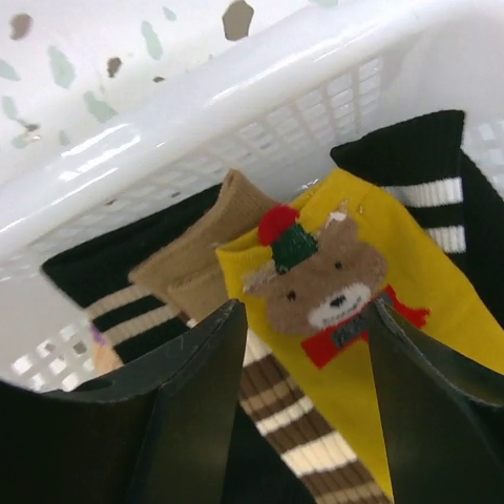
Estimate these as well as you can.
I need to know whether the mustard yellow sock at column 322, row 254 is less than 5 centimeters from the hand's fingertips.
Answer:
yes
